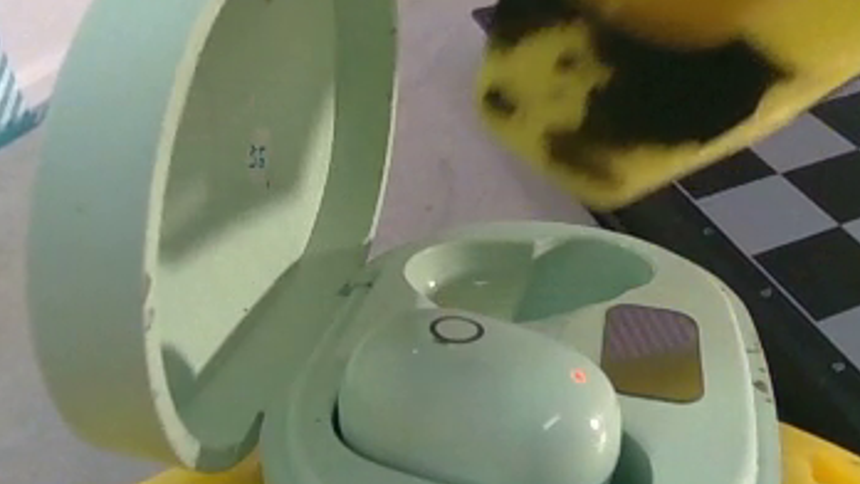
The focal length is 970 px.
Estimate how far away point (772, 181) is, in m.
0.396
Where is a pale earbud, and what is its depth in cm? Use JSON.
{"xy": [463, 398], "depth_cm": 6.7}
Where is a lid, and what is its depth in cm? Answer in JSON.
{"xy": [221, 114], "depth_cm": 8.1}
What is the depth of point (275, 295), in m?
0.094
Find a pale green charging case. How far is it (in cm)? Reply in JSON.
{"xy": [203, 275], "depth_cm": 8.0}
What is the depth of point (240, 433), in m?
0.073
